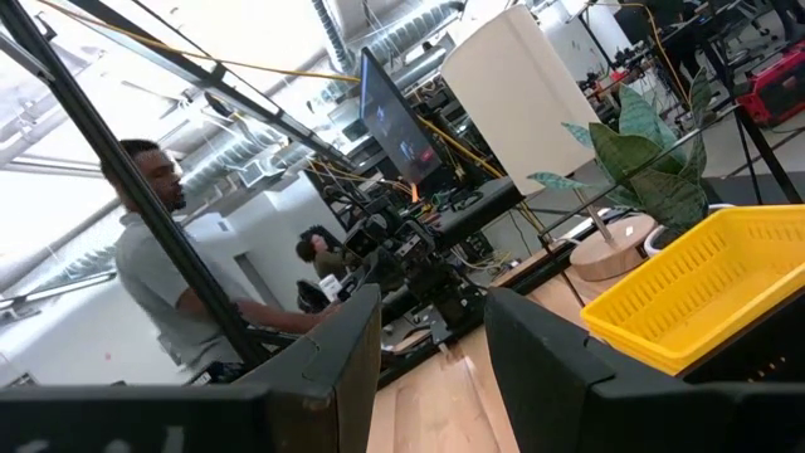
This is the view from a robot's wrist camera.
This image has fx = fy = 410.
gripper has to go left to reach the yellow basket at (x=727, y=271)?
no
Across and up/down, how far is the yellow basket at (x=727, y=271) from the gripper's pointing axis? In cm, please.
right: 25.6 cm and down: 9.2 cm
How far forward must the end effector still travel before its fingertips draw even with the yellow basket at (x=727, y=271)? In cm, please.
about 20.0 cm
